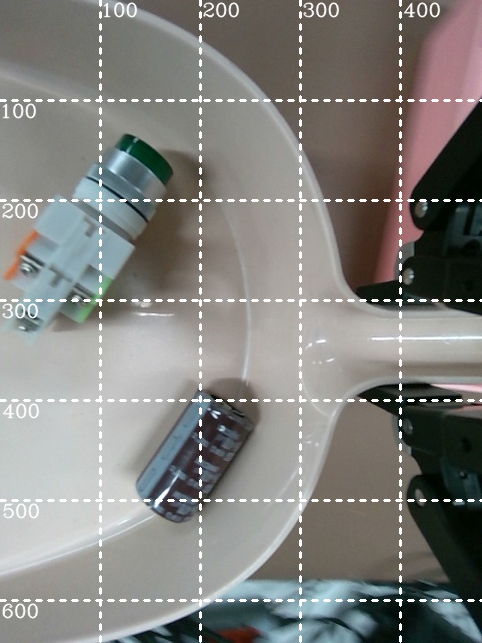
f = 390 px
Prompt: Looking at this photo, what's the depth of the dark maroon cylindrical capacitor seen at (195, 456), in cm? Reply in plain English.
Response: Estimated at 17.5 cm.

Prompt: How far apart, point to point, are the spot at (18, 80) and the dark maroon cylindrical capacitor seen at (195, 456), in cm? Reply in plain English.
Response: About 17.0 cm.

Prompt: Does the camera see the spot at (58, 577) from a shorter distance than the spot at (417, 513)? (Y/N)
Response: N

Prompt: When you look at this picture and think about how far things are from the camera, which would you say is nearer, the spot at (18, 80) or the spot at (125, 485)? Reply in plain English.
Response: the spot at (18, 80)

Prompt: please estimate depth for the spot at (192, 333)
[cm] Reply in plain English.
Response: About 19.0 cm.

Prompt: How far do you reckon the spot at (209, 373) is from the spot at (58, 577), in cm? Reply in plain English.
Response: They're about 10.5 cm apart.

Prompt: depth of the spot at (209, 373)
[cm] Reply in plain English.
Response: That's 19.1 cm.

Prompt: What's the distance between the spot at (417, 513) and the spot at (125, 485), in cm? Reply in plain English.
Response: I'd say 12.9 cm.

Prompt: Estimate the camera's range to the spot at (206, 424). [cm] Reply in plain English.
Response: Around 17.6 cm.

